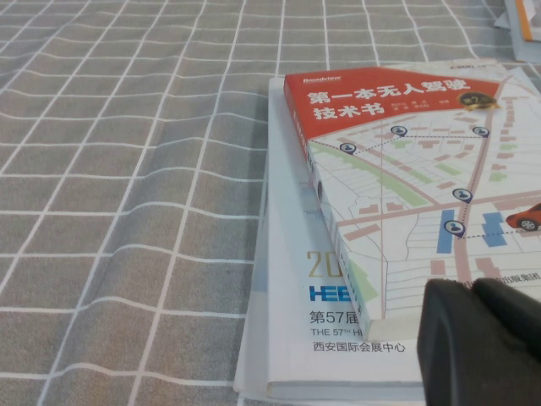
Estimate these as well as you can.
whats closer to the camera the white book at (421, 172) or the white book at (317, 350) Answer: the white book at (317, 350)
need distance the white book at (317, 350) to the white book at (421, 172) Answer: 132 mm
